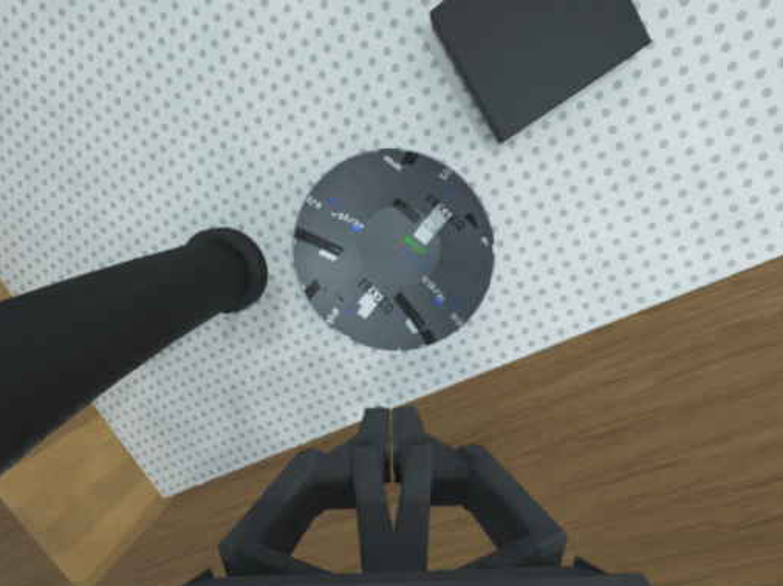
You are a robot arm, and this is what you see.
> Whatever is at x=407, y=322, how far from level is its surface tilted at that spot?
46°
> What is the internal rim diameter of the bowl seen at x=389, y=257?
17.2 cm
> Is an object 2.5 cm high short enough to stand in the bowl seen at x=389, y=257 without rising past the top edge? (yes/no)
yes
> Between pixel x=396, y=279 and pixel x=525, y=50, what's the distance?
21.5 cm
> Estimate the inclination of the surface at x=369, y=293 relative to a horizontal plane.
42°
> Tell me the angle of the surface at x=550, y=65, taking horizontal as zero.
0°
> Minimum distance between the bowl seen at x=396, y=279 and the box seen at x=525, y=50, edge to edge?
4.5 cm
